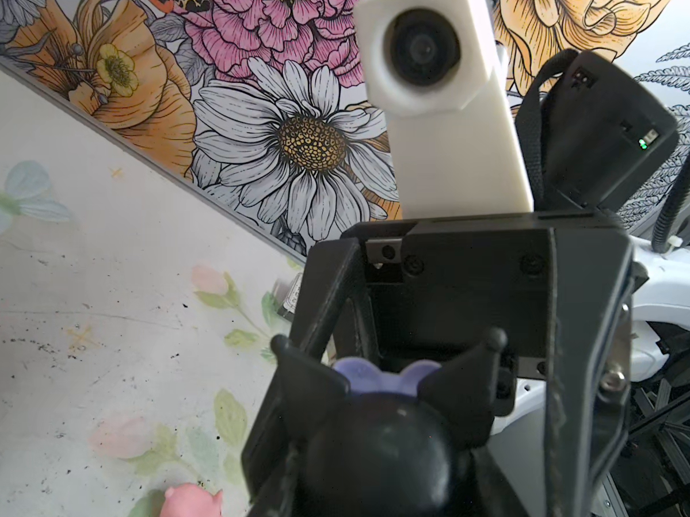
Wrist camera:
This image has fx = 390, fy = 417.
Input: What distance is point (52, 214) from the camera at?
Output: 424 millimeters
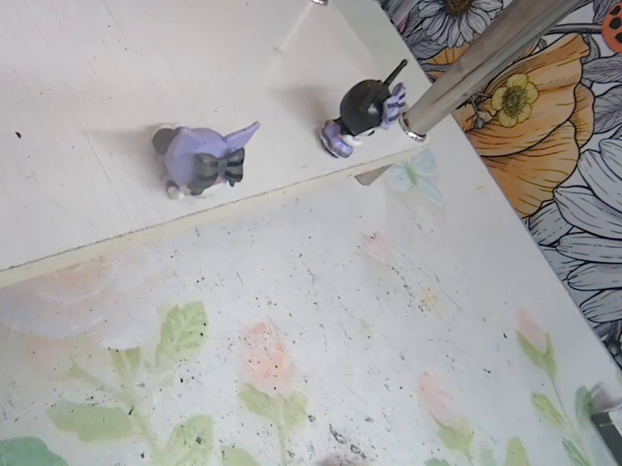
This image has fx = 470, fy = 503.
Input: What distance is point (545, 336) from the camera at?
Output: 560 millimeters
